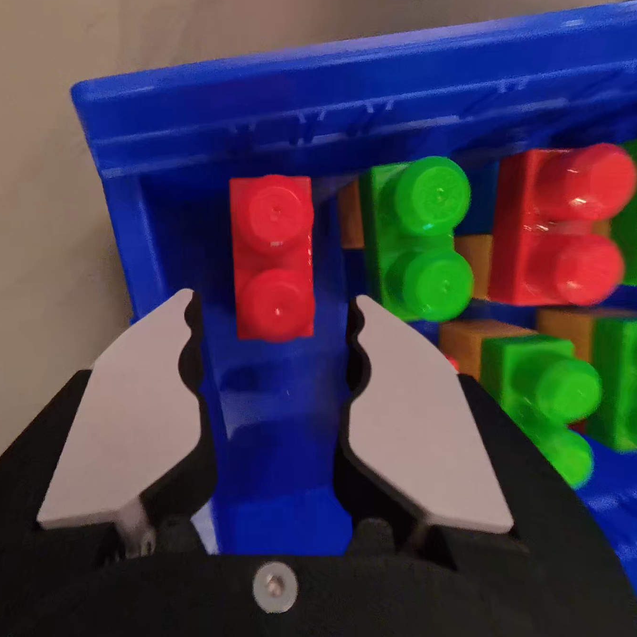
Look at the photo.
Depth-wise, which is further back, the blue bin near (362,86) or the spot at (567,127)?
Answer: The spot at (567,127).
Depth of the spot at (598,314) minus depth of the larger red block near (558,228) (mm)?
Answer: 44 millimeters.
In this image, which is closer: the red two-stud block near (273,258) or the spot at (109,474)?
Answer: The spot at (109,474).
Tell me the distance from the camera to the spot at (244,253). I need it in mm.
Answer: 142 millimeters.
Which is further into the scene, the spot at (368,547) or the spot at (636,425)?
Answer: The spot at (636,425).
